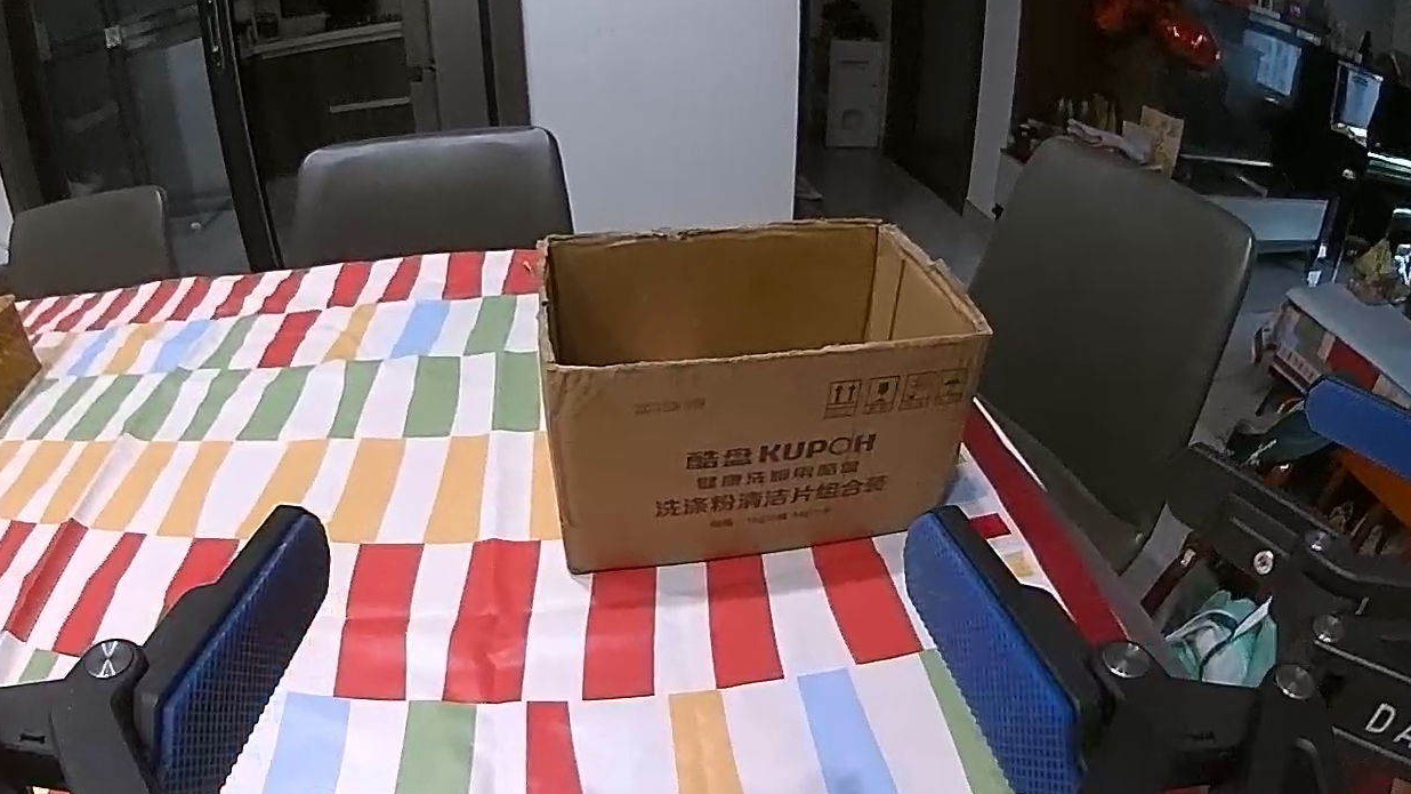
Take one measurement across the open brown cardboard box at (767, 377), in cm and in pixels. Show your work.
Actual size: about 20.5 cm
Opposite edges: (756, 226), (781, 551)
Size in the image = sqrt((781 - 756)^2 + (551 - 226)^2) = 326 px
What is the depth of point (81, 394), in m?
0.563
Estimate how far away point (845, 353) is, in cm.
32.2
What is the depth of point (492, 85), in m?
1.480
